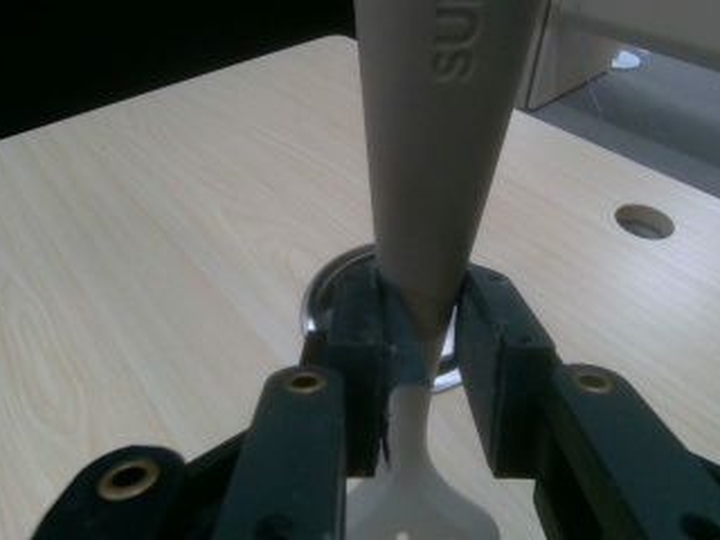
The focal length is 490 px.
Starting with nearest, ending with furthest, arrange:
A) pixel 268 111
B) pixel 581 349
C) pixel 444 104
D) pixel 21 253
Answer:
1. pixel 444 104
2. pixel 581 349
3. pixel 21 253
4. pixel 268 111

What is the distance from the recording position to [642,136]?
1657 millimetres

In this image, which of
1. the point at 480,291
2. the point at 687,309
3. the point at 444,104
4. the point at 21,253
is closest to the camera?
the point at 444,104

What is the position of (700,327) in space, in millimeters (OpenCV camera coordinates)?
(247, 41, 345)

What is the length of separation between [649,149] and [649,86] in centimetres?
48.3

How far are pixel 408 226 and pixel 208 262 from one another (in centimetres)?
35.1

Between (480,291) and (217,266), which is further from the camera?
(217,266)

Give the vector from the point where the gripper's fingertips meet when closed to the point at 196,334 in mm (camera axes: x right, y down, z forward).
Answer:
(-128, 37, 240)

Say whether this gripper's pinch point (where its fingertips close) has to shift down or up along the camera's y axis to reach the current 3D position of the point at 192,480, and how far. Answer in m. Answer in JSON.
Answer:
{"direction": "down", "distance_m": 0.018}

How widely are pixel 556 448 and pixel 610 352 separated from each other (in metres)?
0.30

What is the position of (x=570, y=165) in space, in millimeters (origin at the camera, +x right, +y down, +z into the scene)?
(213, -106, 489)

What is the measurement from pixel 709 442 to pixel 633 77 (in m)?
2.10

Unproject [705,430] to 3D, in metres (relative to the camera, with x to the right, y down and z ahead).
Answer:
(0.211, 0.098, 0.290)

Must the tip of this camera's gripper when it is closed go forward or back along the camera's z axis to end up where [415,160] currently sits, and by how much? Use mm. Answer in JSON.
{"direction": "back", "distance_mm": 43}

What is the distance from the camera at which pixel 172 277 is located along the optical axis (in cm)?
39.3

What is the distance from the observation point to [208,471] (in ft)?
0.21

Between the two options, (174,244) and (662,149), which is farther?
(662,149)

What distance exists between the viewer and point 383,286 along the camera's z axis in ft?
0.31

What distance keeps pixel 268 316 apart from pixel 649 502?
1.071 ft

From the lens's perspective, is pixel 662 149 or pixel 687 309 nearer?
pixel 687 309

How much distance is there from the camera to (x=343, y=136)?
0.54m

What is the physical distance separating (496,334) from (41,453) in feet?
1.04

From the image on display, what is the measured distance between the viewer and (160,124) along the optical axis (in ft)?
1.84

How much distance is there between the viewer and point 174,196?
0.47 metres

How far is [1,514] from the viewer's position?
270mm

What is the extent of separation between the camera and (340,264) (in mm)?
392

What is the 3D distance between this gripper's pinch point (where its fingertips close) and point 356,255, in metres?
0.29
